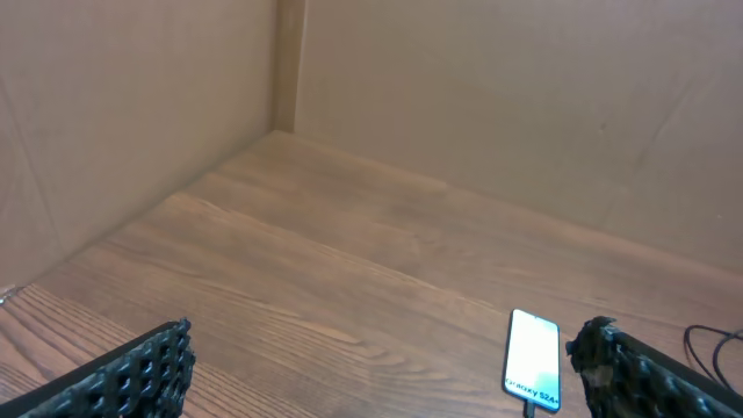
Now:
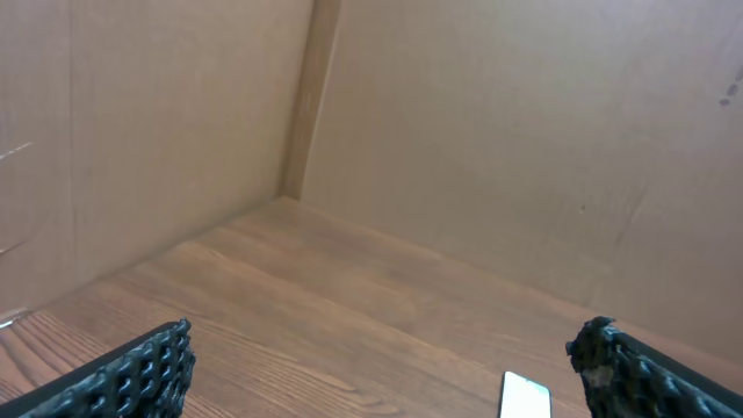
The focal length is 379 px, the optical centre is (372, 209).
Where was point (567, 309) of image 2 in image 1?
[579, 235]
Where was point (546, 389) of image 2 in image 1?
[554, 325]
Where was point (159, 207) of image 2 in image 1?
[137, 162]
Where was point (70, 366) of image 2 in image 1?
[68, 342]
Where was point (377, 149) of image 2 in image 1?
[372, 71]
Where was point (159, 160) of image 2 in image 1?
[125, 111]
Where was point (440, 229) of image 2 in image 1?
[445, 157]
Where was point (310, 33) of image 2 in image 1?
out of view
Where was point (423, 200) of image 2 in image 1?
[425, 126]
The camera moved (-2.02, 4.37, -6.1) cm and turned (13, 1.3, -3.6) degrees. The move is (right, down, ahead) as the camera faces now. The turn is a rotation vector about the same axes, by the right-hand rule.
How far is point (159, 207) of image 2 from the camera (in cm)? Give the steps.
In image 1: (137, 162)
Lens distortion: small
Without the rotation = (137, 162) rotated by (-13, -1.3, 3.6) degrees = (127, 233)
Disparity in x = 127 − 159 = -32 px
Pixels from centre = 127 − 372 = -245 px
Depth = (focal length × move right − pixels from centre × move ahead) / disparity = (379 × (-2.02) − (-245) × (-6.1)) / (-32) = (-765.58 − 1494.5) / (-32) = -2260.08 / (-32) = 70.6 cm
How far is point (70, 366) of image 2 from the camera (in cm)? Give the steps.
In image 1: (68, 342)
Lens distortion: small
Without the rotation = (68, 342) rotated by (-13, -1.3, 3.6) degrees = (7, 429)
Disparity in x = 7 − 70 = -63 px
Pixels from centre = 7 − 372 = -365 px
Depth = (focal length × move right − pixels from centre × move ahead) / disparity = (379 × (-2.02) − (-365) × (-6.1)) / (-63) = (-765.58 − 2226.5) / (-63) = -2992.08 / (-63) = 47.5 cm
